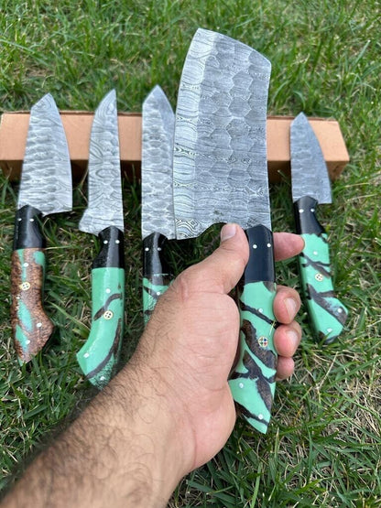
the knife located at (x=231, y=191), width
(Unit: m) Use a full sentence.
The real width of the knife located at (x=231, y=191) is roughly 0.066 m.
The knife handle located at (x=256, y=333) — how long is it (m)? Use a full sentence.
The maximum extent of the knife handle located at (x=256, y=333) is roughly 0.136 m.
Check the length of the knife located at (x=231, y=191). (Unit: m) Use a full sentence.
In real life, the knife located at (x=231, y=191) is about 0.289 m long.
how far away is the knife handle located at (x=256, y=333) from the camera in this shot
(Unit: m) Use a full sentence.
From where the picture was taken, the knife handle located at (x=256, y=333) is about 0.445 m away.
please estimate depth for the knife located at (x=231, y=191)
(Unit: m) Use a full sentence.
The knife located at (x=231, y=191) has a depth from the camera of 0.470 m.
